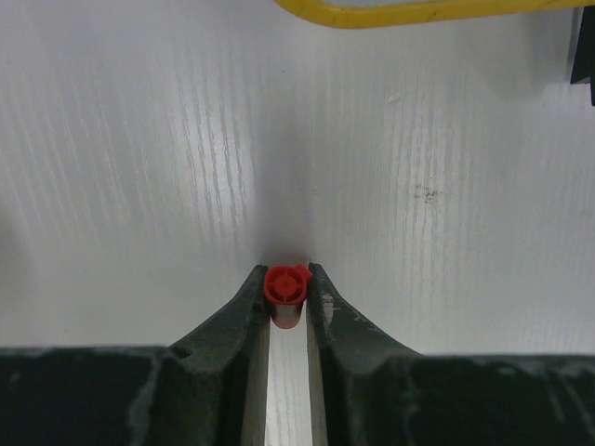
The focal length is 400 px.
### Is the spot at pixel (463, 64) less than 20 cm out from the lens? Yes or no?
Yes

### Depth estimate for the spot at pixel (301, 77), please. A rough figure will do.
13 cm

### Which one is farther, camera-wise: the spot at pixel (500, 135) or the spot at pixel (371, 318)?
The spot at pixel (371, 318)

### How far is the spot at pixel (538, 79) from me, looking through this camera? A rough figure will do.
13 cm

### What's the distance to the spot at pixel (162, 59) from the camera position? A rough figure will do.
13 cm

